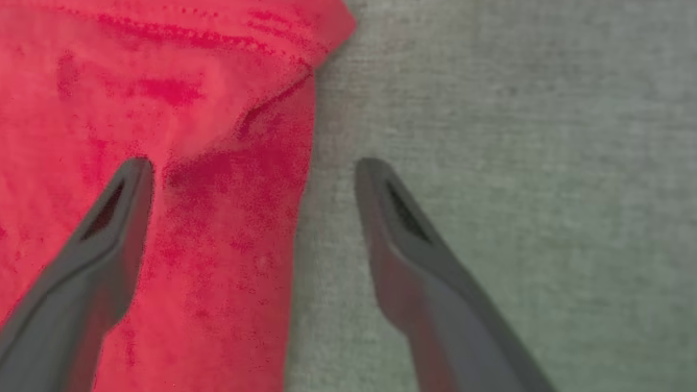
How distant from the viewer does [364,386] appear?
13.7 centimetres

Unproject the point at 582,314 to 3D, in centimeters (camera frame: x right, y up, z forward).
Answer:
(5.3, -2.7, 13.3)

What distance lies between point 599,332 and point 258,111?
0.095 meters

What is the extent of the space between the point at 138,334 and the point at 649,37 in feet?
0.479

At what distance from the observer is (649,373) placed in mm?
134

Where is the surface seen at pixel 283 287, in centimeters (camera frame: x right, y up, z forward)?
(-1.7, -2.4, 13.5)

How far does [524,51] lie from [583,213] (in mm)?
40

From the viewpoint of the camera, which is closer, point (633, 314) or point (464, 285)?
point (464, 285)

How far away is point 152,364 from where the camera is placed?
0.451ft

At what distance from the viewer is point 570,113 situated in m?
0.130

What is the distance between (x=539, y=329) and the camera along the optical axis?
13.4 cm

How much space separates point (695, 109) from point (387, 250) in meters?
0.086

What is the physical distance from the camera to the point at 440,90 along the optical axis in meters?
0.130

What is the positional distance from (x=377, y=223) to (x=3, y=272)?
113mm

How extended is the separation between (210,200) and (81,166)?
0.039 metres

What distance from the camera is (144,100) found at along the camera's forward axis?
124mm

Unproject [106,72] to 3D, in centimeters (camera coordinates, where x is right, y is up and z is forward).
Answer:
(-6.3, 3.2, 12.3)

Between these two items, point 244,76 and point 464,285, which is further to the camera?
point 244,76

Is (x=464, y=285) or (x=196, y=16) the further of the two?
(x=196, y=16)

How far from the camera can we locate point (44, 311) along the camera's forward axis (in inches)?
2.61

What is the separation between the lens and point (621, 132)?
0.130 metres
